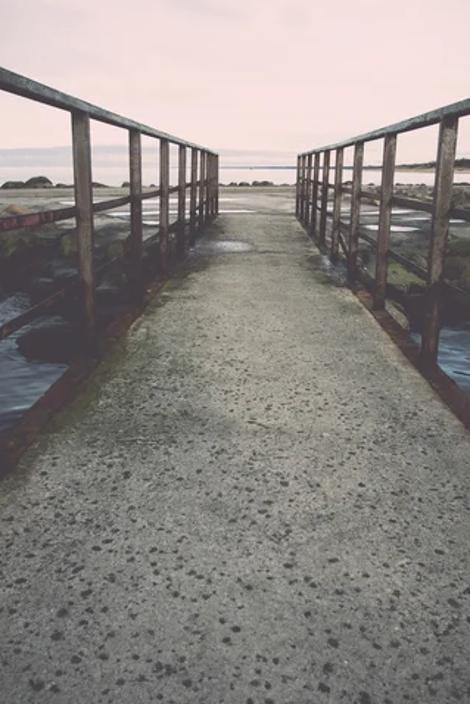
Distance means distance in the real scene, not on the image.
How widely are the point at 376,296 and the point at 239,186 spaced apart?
25.3 m

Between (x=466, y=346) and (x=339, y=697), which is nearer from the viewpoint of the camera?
(x=339, y=697)

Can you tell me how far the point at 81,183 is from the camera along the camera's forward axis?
3.03m

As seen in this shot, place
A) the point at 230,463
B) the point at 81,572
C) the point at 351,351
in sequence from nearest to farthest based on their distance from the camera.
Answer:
1. the point at 81,572
2. the point at 230,463
3. the point at 351,351

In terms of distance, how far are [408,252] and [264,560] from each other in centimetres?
604

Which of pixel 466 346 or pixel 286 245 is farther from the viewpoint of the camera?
pixel 286 245

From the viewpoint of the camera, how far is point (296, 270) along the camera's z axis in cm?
590

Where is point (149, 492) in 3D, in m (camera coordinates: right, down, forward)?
(-0.26, 0.43, 1.95)

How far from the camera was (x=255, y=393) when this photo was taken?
2737 mm

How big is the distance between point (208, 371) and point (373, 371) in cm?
81

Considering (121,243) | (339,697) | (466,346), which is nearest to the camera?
(339,697)

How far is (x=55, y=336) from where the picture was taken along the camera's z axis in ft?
16.5

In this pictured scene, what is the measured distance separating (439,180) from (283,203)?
44.5ft

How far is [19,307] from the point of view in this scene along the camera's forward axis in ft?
22.0

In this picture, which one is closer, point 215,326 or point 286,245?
point 215,326

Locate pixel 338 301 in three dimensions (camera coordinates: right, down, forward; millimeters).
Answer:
(781, -386, 4644)

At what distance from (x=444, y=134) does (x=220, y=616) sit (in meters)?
2.30

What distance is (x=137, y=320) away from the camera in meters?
3.99

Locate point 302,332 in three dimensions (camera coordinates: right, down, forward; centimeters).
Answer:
(41, -12, 377)

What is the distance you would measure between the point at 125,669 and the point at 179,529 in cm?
47

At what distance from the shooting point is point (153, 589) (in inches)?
60.5

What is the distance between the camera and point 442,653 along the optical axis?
4.42 feet

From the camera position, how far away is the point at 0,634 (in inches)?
55.7
